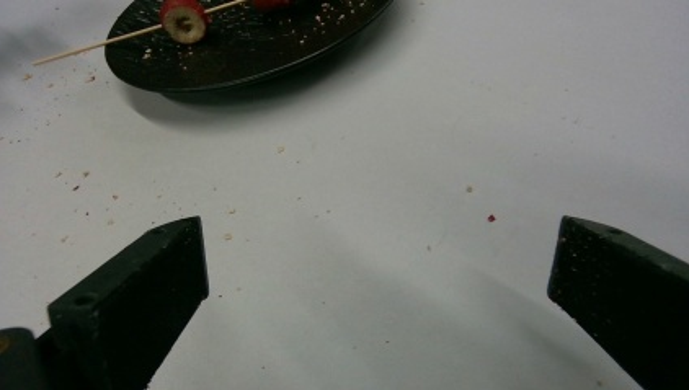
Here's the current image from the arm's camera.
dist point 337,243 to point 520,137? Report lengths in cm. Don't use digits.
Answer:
Nine centimetres.
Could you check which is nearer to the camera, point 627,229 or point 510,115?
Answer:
Point 627,229.
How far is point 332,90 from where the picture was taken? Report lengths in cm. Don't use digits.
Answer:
Twenty centimetres.
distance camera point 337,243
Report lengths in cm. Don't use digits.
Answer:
Fourteen centimetres.
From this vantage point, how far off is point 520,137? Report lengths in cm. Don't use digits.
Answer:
Fifteen centimetres.
